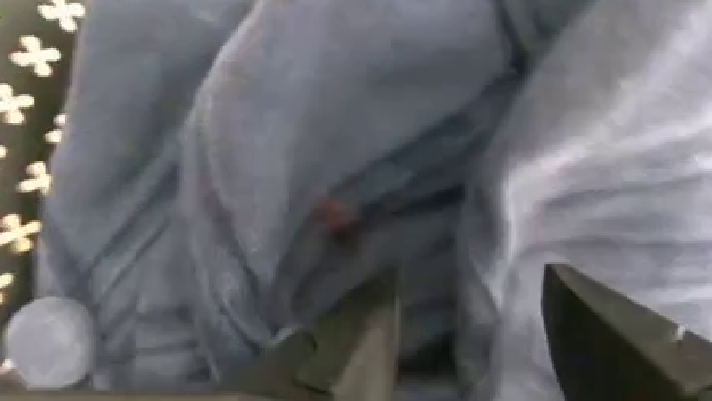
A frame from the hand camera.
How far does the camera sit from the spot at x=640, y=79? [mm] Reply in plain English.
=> The camera is 83 millimetres from the spot at x=640, y=79.
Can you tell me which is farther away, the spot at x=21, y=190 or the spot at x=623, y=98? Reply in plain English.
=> My answer is the spot at x=21, y=190.
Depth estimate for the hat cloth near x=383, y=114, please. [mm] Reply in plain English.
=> 96 millimetres or so.
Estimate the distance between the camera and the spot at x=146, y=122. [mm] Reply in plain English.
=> 113 millimetres from the camera.
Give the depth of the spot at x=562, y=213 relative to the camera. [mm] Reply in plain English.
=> It's roughly 97 millimetres from the lens.
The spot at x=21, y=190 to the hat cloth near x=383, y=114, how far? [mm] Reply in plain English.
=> Looks like 78 millimetres.
